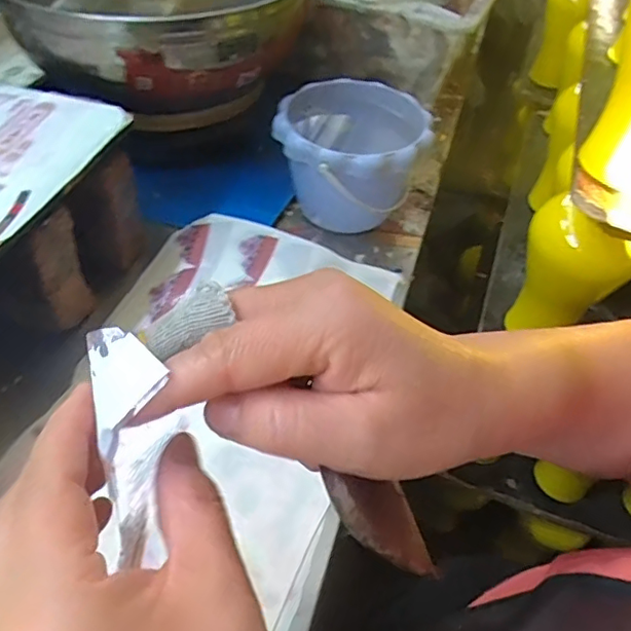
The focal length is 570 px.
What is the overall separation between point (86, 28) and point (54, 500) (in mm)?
469

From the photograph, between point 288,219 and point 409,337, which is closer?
point 409,337

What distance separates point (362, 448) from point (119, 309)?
41.0cm

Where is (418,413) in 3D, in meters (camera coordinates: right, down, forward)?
(0.034, 0.032, 0.189)

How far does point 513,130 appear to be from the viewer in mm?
1265

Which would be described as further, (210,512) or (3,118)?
(3,118)

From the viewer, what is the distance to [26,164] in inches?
18.01

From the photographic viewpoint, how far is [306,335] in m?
0.181

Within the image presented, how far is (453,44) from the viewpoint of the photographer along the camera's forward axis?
0.733 m

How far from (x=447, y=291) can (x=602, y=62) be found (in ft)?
2.140

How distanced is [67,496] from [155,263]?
442mm

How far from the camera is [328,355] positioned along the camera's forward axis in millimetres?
183

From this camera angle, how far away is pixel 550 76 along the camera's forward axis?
111.7 cm

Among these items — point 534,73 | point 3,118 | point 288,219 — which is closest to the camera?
point 3,118

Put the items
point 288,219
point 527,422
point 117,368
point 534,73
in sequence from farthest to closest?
point 534,73 → point 288,219 → point 527,422 → point 117,368

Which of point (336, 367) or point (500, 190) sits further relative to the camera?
point (500, 190)

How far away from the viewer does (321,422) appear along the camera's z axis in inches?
7.32

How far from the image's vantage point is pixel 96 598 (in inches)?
5.94

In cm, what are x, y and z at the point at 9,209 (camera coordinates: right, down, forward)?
(-22.4, -7.8, 42.1)

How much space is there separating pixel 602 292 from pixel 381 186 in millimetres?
232

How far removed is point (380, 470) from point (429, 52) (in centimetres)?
69.5

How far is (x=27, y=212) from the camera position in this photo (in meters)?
0.419

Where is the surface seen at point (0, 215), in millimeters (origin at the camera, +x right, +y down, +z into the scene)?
(-228, -73, 416)
